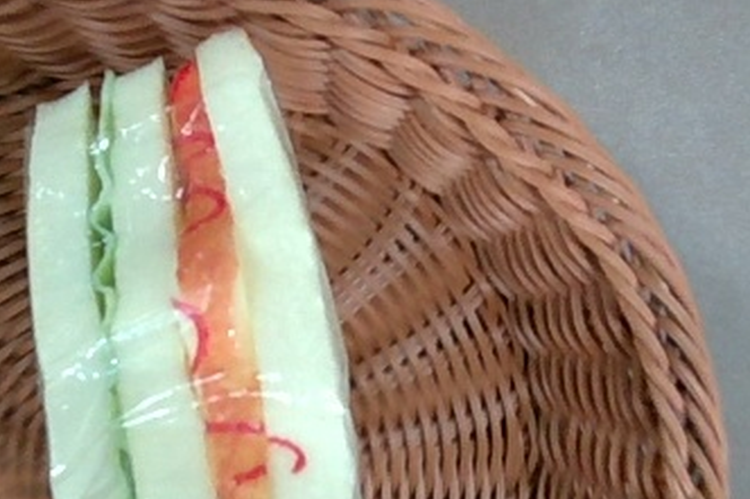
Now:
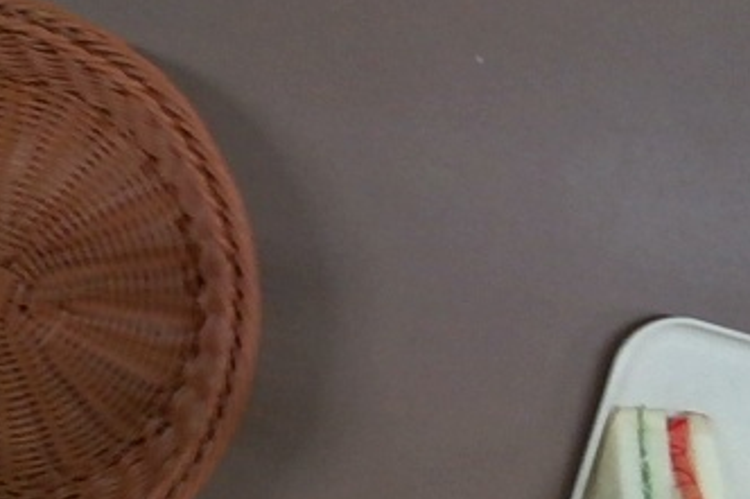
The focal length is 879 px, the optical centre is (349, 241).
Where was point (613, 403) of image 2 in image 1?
out of view
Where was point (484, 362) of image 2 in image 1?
out of view
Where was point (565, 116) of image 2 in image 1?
out of view
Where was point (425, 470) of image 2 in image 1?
out of view
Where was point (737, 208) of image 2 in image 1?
out of view
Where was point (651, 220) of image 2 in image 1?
out of view
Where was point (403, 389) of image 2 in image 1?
out of view
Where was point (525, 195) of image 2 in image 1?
out of view
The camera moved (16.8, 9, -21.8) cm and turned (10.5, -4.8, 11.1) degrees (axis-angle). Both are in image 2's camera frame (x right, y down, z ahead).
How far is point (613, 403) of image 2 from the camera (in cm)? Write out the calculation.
Match in image 1: out of view, so can't triangulate
Estimated depth ≈ 45.4 cm
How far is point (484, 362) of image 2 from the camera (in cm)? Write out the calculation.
Match in image 1: out of view, so can't triangulate
Estimated depth ≈ 45.8 cm
